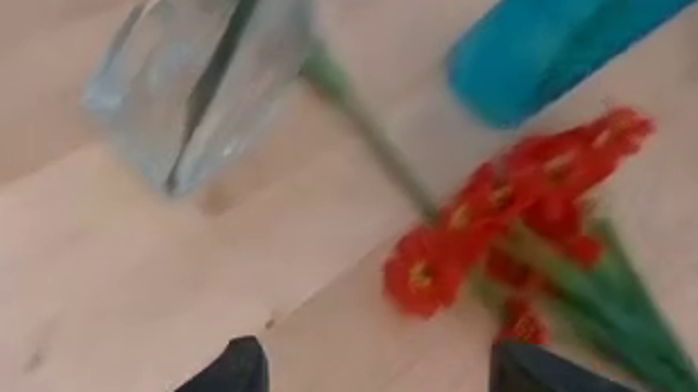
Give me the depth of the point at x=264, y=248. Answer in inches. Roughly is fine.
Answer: Roughly 11 inches.
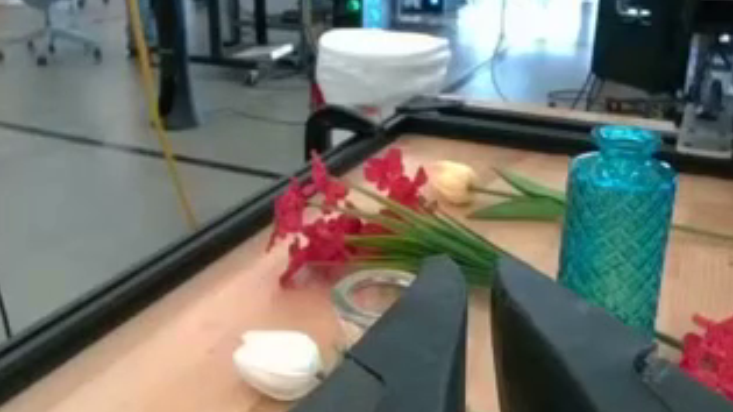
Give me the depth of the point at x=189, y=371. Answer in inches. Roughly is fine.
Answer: Roughly 16 inches.
